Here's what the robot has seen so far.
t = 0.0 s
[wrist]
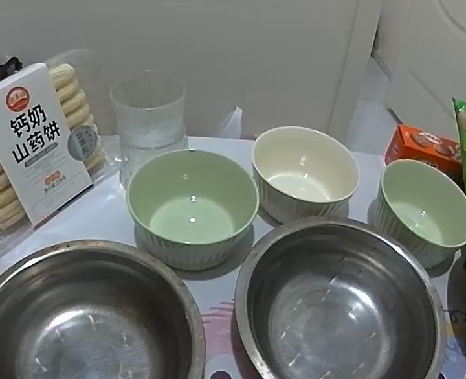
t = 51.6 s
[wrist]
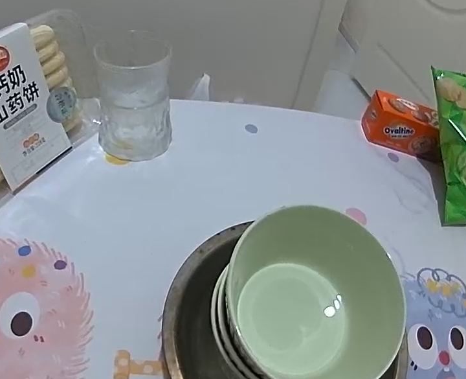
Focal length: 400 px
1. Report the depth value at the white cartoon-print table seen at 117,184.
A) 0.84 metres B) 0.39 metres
B)
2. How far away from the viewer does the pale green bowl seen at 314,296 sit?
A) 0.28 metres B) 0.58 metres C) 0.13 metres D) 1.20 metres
A)
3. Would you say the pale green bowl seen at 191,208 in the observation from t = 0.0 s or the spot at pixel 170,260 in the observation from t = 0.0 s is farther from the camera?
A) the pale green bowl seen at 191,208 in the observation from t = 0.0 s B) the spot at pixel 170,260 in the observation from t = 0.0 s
A)
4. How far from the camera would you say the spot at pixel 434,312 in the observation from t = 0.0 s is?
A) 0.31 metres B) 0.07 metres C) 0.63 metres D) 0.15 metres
A)
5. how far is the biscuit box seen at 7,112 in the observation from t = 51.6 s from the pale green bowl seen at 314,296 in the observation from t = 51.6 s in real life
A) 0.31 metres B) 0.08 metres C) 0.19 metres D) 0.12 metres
A)
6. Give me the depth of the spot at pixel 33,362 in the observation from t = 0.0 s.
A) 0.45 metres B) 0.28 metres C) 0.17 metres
B)
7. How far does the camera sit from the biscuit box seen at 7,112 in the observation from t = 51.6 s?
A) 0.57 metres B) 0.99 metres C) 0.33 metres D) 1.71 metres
C)
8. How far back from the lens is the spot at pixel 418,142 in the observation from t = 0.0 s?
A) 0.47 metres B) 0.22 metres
A)
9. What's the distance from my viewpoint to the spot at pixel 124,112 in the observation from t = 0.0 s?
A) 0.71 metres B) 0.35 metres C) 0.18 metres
B)
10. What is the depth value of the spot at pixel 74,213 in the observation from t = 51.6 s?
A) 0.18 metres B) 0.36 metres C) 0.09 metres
B)
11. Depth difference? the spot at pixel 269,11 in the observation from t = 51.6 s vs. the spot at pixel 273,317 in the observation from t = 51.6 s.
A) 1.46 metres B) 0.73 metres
B)
